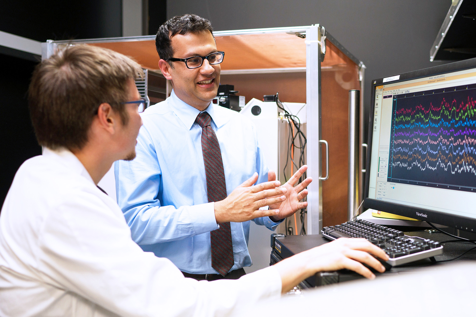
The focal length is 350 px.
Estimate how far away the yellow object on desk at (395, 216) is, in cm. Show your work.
Edges: (372, 212), (418, 220)
Real span ≈ 16.4 cm
Span in the image = √((418 - 372)² + (220 - 212)²) = 47 px
Distance = focal length · real span / span in the image = 350 · 16.4 / 47 = 122.1 cm
